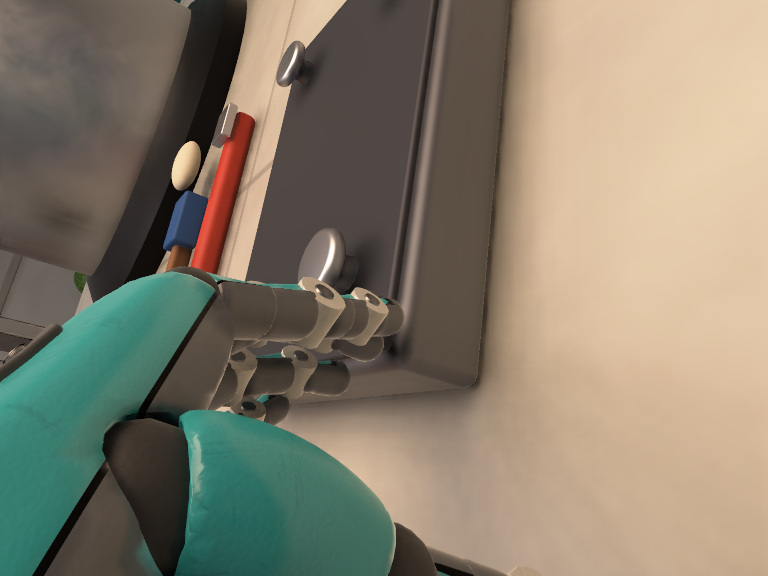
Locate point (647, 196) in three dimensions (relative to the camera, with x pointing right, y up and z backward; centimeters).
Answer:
(6.0, 2.1, -13.0)

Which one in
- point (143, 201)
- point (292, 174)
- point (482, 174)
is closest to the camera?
point (482, 174)

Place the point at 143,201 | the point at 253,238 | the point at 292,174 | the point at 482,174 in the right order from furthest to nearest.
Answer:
the point at 143,201, the point at 253,238, the point at 292,174, the point at 482,174

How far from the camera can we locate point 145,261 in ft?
2.06

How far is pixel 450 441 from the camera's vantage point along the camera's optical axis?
159 millimetres

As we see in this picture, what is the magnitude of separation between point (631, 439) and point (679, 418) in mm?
11

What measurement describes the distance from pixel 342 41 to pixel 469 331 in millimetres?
152

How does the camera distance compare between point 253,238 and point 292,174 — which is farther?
point 253,238

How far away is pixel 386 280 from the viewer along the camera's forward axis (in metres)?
0.15

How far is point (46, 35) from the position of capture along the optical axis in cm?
56.7

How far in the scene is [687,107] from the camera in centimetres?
12.8

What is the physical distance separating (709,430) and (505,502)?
2.02 inches

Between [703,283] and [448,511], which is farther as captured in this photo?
[448,511]

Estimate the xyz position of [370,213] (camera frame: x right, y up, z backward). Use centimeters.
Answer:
(-0.4, 2.2, -17.3)

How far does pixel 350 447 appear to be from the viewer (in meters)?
0.20

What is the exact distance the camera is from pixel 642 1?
150mm

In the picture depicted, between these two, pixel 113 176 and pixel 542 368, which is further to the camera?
pixel 113 176

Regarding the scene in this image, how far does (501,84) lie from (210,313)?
0.471 ft

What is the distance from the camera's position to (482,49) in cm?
18.5

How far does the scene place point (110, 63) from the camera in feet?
1.96

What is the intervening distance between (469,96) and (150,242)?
1.706 ft

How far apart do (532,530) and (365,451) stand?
7.5 cm

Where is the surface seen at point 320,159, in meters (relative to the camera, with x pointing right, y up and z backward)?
(-0.025, 0.050, -0.223)
